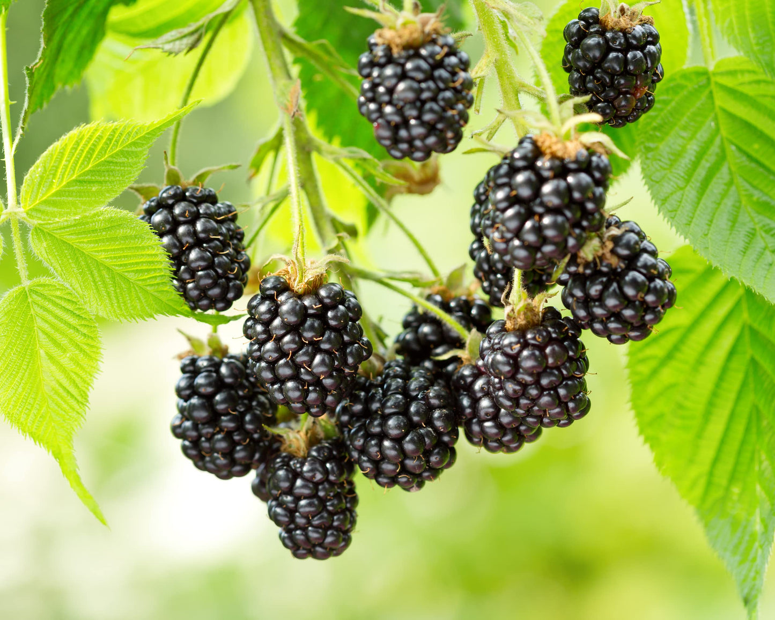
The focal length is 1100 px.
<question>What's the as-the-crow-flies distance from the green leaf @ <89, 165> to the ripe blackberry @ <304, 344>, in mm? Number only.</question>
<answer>46</answer>
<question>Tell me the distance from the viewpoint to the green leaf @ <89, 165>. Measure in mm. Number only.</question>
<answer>182</answer>
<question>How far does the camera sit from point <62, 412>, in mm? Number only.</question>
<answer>180</answer>
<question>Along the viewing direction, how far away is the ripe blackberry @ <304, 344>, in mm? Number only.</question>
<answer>180</answer>
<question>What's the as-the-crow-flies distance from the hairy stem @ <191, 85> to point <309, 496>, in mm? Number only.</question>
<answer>86</answer>
